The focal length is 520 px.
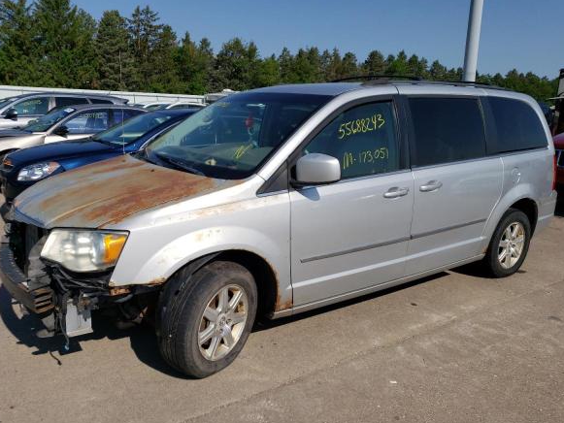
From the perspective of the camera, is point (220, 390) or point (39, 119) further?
point (39, 119)

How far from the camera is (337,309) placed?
4311 millimetres

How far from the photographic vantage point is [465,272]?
5423mm

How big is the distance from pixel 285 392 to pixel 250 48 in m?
68.8

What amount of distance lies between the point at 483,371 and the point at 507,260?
81.6 inches

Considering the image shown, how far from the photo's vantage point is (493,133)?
4.74 meters

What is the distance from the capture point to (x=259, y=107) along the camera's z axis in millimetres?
4023

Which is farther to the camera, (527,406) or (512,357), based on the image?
(512,357)

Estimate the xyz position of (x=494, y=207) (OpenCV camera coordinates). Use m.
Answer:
(1.94, -0.04, 4.73)

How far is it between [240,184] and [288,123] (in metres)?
0.70

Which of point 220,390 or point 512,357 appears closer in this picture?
point 220,390

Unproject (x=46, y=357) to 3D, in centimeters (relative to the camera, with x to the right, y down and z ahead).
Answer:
(-155, 96, 338)

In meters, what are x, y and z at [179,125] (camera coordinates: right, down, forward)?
(-0.89, -0.74, 4.48)

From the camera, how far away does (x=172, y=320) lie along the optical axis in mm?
2962

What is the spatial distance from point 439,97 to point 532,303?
2047 mm

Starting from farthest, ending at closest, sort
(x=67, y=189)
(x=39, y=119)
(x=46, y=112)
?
(x=46, y=112) > (x=39, y=119) > (x=67, y=189)

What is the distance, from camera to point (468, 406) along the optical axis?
9.94 ft

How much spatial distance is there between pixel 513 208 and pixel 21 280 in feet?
14.3

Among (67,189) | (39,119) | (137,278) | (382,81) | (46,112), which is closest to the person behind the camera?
(137,278)

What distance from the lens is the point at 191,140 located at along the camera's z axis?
13.4ft

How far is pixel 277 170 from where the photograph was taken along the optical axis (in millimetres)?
3297

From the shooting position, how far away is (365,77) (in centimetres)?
474

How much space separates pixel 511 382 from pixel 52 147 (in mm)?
5940
